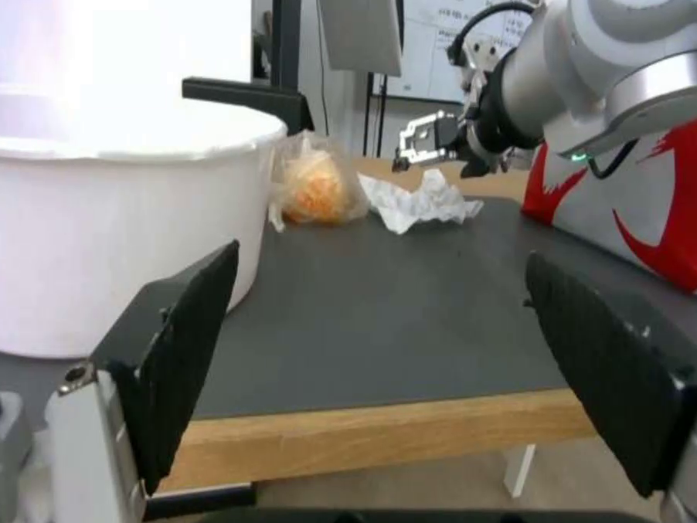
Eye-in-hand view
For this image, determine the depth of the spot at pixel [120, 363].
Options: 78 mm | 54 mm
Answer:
78 mm
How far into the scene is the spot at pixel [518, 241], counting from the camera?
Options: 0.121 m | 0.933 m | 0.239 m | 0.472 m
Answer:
0.472 m
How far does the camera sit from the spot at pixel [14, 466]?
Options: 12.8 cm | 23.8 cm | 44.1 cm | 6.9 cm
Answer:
6.9 cm
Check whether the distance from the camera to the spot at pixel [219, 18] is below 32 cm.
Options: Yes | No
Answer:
No
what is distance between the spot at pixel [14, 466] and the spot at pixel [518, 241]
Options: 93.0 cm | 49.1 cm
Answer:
49.1 cm
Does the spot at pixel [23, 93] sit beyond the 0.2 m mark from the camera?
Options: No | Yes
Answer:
Yes
